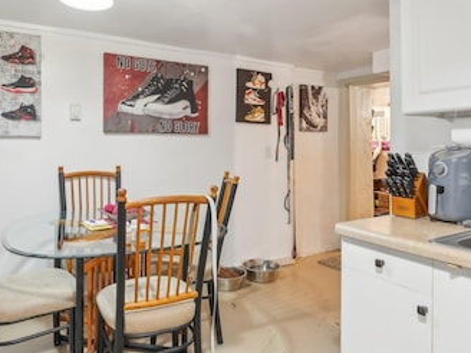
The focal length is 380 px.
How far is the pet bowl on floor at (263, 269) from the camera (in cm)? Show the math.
Opposite edges: (242, 266), (280, 268)
Actual size ≈ 35.3 cm
Size in pixels = √((280 − 242)² + (268 − 266)²) = 38 px
Distance = focal length × actual size ÷ size in pixels = 380 × 35.3 ÷ 38 = 353.0 cm
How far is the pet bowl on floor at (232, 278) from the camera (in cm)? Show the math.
Opposite edges: (217, 278), (246, 278)
Actual size ≈ 25.7 cm
Size in pixels = 246 − 217 = 29 px
Distance = focal length × actual size ÷ size in pixels = 380 × 25.7 ÷ 29 = 336.8 cm
